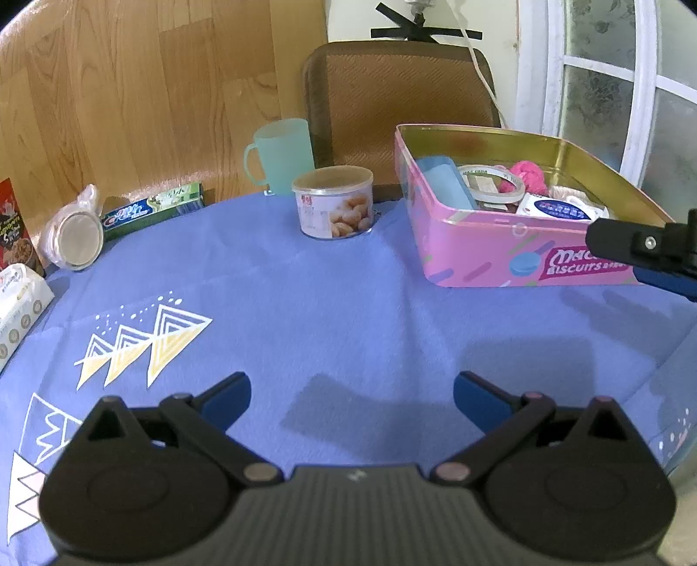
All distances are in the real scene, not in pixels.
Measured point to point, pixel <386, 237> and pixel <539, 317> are 0.162 metres apart.
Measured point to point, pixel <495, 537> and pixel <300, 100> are 0.557 metres apart.
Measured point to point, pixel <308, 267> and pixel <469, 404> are 0.200 metres apart.
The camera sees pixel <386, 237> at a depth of 0.311 metres.
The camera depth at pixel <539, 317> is 0.220 metres.
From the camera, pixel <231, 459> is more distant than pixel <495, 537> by 0.024 metres.
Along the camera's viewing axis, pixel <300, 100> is 0.451 metres out.
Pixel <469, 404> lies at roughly 0.119 metres from the camera.
